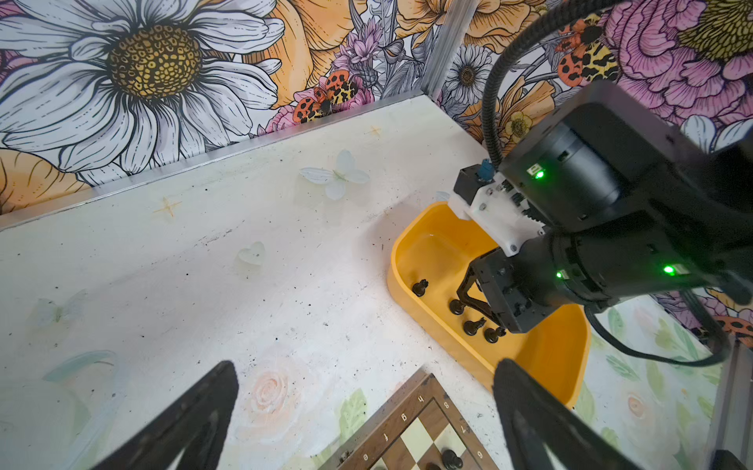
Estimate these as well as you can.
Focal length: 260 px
Is the yellow tray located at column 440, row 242 left or right of the robot hand?
Answer:
right
How far is the board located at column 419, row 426 displaced vertically from the end effector's aim, in the end effector frame? In centimetres, please. Number only. Count up as positive.
Answer:
-21.4
Test item: indicate whether the board is located left or right of the gripper.
Answer:
right
